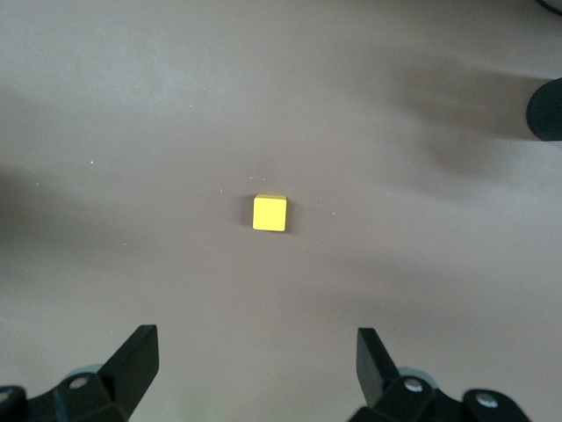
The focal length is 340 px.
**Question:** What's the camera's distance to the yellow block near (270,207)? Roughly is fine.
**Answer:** Roughly 53 centimeters.

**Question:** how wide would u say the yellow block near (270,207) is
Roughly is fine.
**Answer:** Close to 5 centimeters.

